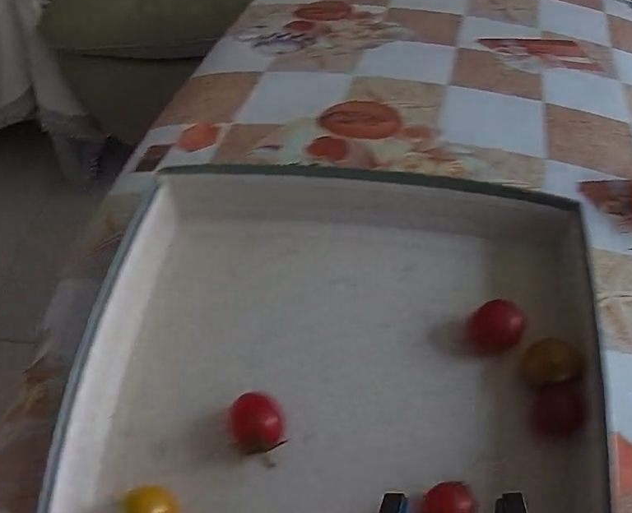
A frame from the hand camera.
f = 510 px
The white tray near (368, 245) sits 10 in from the camera.
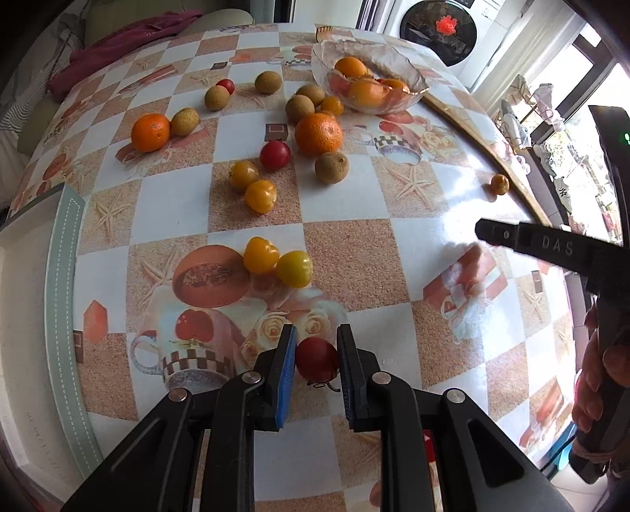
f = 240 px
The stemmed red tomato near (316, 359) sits 4 in from the camera.
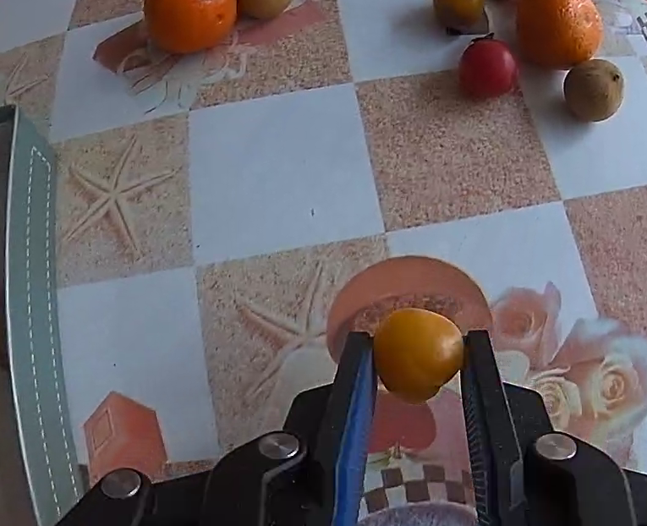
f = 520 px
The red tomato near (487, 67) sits 7 in from the camera.
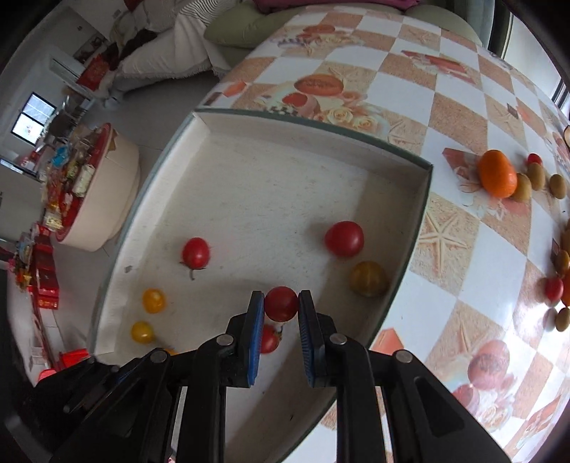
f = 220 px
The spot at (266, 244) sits 6 in from the camera.
